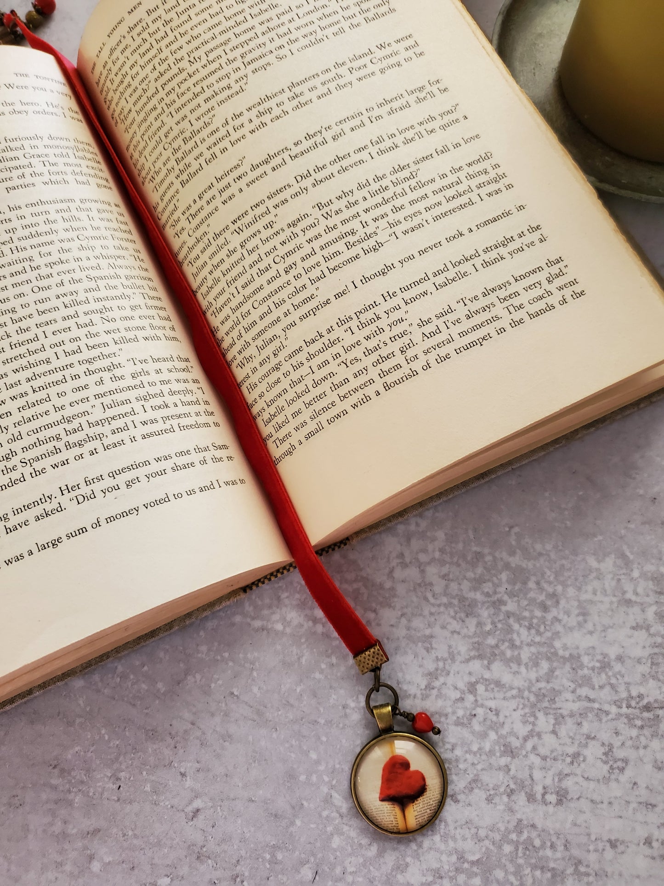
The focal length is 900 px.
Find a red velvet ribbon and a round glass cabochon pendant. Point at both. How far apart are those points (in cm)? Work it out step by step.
Red velvet ribbon: at (231, 393), depth ~ 27.5 cm
Round glass cabochon pendant: at (398, 783), depth ~ 25.1 cm
Difference in the image plane ~ 12.1 cm
Depth difference = 27.5 - 25.1 = 2.4 cm
Straight-line distance = sqrt(difference in the image plane**2 + depth difference**2) = sqrt(12.1**2 + 2.4**2) = 12.3 cm
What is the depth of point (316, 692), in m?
0.27
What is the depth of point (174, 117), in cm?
28.8
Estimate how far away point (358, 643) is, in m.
0.26
